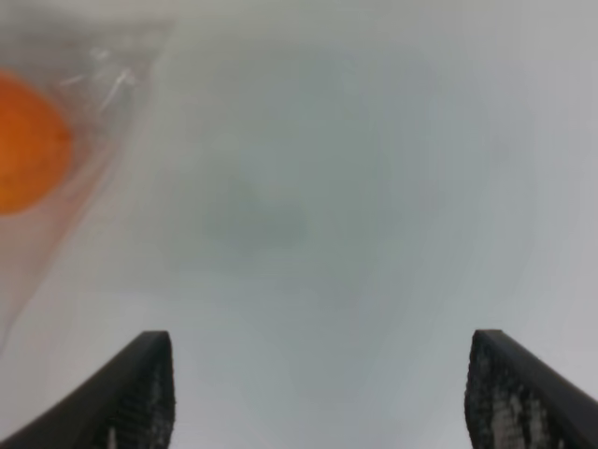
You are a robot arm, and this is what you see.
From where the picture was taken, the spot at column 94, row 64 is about 36.0 cm away.
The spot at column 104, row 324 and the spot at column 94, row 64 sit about 16.3 cm from each other.
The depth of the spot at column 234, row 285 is 34.1 cm.
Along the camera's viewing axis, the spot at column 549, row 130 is 34.1 cm out.
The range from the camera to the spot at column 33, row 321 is 35.0 cm.
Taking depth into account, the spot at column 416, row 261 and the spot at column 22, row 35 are 28.7 cm apart.
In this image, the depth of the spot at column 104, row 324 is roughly 34.3 cm.
